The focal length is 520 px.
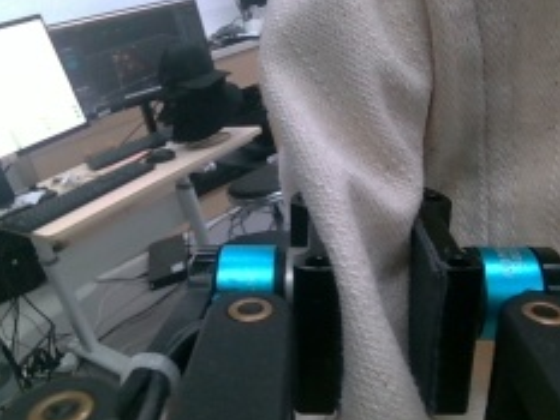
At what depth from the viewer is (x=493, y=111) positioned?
0.143 metres

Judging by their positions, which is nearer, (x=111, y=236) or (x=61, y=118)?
(x=61, y=118)

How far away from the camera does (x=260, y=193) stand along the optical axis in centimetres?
184.6

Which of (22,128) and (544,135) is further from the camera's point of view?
(22,128)

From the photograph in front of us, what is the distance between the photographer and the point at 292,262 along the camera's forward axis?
88 millimetres

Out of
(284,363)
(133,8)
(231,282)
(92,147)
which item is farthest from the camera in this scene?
(92,147)

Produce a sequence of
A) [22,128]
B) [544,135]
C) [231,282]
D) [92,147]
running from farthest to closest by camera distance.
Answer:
[92,147], [22,128], [544,135], [231,282]

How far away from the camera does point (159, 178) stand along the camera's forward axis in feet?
5.071

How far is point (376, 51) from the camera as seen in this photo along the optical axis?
0.102 metres

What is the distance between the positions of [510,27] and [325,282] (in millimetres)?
102

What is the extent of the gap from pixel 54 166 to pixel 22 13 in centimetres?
94.2

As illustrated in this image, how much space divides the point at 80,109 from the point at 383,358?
181.0cm

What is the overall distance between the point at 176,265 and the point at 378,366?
2.404 metres

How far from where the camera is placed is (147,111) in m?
2.045

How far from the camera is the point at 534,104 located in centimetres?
13.9

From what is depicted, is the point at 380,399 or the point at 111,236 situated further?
the point at 111,236

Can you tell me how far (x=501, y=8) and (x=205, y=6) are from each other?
3.387 meters

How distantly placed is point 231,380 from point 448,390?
0.041m

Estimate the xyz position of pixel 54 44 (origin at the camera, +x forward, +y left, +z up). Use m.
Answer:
(1.652, 0.695, 0.514)

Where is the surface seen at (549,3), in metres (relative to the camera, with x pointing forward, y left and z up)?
(0.125, -0.067, 0.052)

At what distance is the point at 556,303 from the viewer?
7.2cm

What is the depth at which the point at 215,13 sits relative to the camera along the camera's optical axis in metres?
3.293

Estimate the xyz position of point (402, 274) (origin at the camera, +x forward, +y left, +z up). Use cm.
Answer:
(9.9, -2.4, -1.2)
